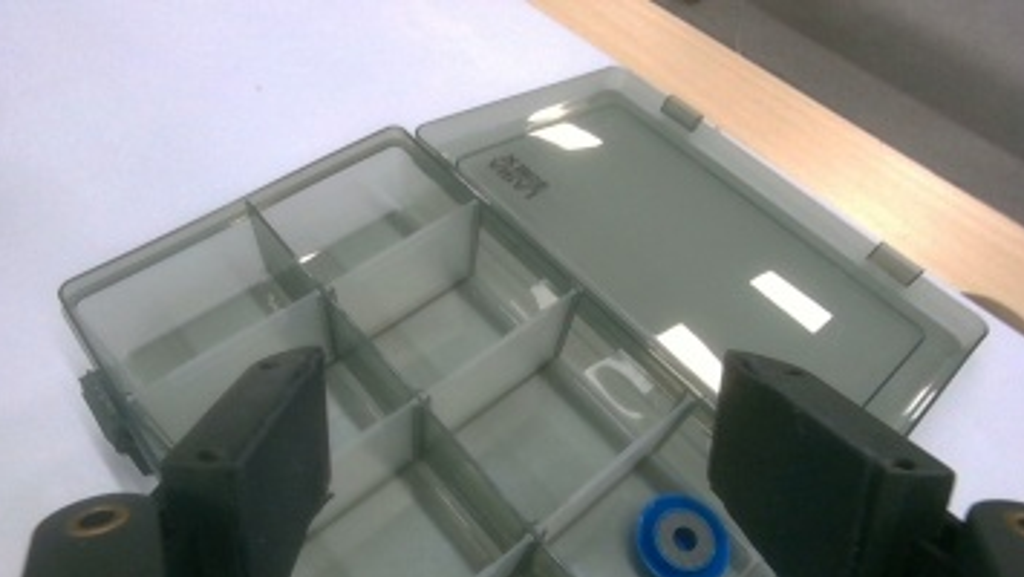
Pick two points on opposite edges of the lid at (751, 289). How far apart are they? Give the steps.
Real size ≈ 20.0 cm
Endpoints: (492, 108), (922, 408)
Size in pixels = √((922 - 492)² + (408 - 108)²) = 524 px
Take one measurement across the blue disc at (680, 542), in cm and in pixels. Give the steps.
Real size ≈ 2.9 cm
Endpoints: (636, 542), (728, 542)
Size in pixels = 728 - 636 = 92 px
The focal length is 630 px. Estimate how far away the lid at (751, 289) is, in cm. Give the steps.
Distance from the camera = focal length × real size / size in pixels = 630 × 20.0 / 524 = 24.0 cm
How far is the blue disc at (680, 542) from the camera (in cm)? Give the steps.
Distance from the camera = focal length × real size / size in pixels = 630 × 2.9 / 92 = 19.9 cm
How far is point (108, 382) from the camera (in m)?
0.173
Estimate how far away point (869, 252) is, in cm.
25.9
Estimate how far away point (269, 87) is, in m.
0.304
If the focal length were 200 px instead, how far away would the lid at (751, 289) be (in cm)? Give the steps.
Distance from the camera = focal length × real size / size in pixels = 200 × 20.0 / 524 = 7.6 cm
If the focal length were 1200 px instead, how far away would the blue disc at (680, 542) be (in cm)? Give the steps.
Distance from the camera = focal length × real size / size in pixels = 1200 × 2.9 / 92 = 37.8 cm
